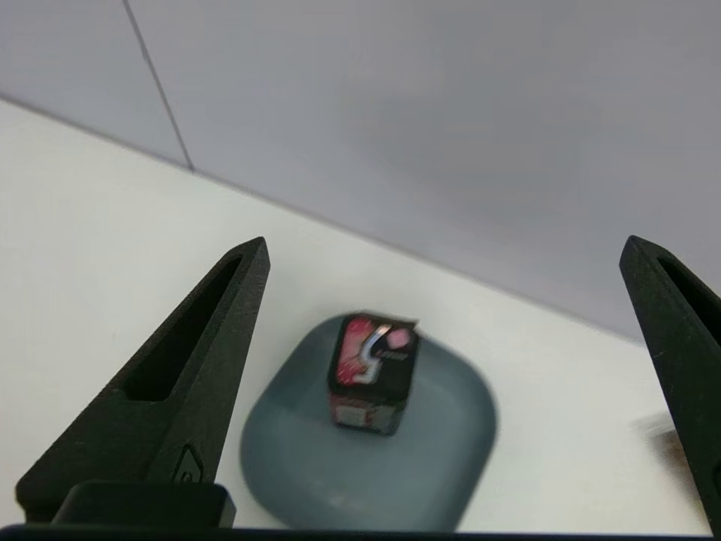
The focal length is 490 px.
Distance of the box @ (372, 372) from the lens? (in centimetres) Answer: 24.6 cm
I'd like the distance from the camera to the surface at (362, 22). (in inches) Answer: 9.4 in
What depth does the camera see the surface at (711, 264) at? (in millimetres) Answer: 259 mm
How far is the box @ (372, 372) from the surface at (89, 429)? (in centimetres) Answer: 18.3 cm
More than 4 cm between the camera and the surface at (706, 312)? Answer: Yes
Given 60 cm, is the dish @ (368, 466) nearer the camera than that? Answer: Yes
